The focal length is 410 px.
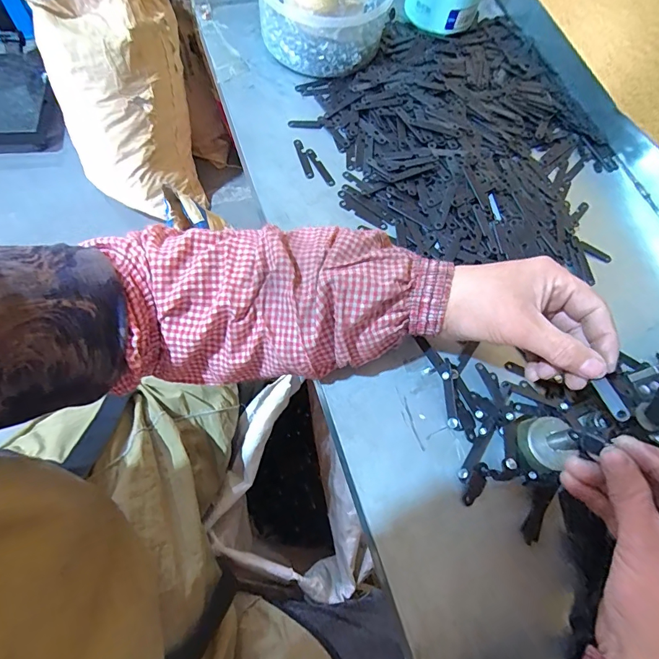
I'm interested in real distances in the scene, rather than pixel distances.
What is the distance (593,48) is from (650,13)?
0.139 m

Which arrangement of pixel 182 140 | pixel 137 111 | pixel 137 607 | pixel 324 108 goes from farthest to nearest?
1. pixel 182 140
2. pixel 137 111
3. pixel 324 108
4. pixel 137 607

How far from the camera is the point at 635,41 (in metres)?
1.111

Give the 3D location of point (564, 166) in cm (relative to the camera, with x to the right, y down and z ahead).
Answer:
(25.5, -17.7, 44.4)

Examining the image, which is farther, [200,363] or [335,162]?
[335,162]

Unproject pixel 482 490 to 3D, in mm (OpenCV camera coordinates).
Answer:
(114, 120, 305)

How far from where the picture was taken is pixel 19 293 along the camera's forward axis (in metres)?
0.217

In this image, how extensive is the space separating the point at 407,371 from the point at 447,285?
9.1cm

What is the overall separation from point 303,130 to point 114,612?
1.428 ft

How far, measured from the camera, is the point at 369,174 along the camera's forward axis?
416 millimetres

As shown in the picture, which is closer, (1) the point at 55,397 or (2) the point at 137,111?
(1) the point at 55,397

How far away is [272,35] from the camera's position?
456mm

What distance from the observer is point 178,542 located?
412 mm

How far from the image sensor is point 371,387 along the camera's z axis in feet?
1.083

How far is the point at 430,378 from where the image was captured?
1.112 feet

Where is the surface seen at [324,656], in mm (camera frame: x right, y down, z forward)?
(-5, 335, 420)

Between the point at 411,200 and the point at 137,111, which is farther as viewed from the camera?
the point at 137,111

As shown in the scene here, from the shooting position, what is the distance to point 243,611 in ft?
1.602

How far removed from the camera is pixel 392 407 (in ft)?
1.068

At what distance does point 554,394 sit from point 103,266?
35.7 cm

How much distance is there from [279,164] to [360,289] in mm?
216

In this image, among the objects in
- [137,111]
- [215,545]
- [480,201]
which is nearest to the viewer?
[480,201]

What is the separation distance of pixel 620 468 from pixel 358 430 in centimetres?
16.9
